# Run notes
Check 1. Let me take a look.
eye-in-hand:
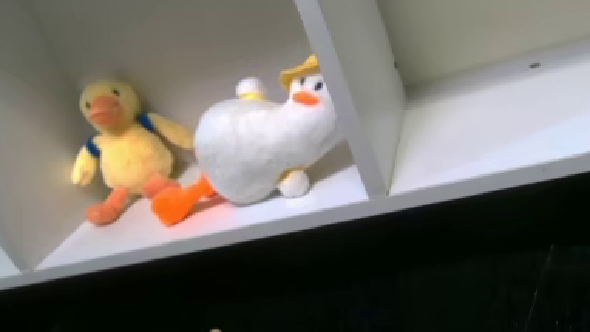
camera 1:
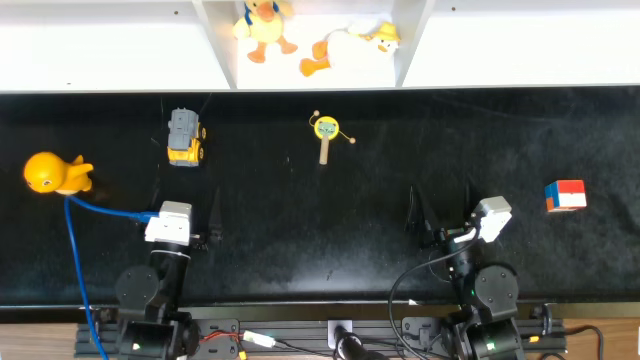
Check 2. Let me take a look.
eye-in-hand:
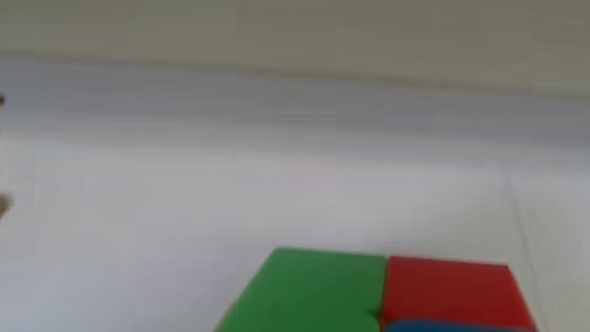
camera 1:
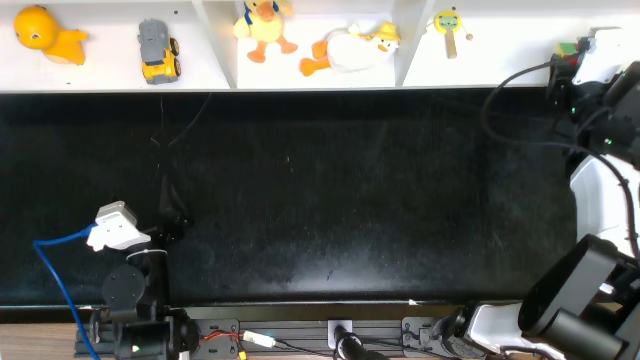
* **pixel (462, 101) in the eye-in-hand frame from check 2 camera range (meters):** 0.303
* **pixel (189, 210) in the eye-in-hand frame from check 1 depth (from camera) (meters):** 0.401
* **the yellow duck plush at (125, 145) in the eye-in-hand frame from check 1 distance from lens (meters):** 0.475
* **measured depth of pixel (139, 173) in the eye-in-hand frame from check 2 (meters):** 0.250
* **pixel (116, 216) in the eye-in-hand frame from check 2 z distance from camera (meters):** 0.232
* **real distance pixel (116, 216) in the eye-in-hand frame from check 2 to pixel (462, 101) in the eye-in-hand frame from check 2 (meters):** 0.205
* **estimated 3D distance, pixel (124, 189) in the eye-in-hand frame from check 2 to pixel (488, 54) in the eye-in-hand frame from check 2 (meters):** 0.216
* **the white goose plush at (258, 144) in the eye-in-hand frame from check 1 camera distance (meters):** 0.349
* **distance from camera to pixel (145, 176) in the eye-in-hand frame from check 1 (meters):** 0.475
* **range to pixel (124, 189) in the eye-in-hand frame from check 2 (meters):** 0.243
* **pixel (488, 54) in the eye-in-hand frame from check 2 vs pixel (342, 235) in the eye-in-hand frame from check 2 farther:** pixel (488, 54) in the eye-in-hand frame from check 2
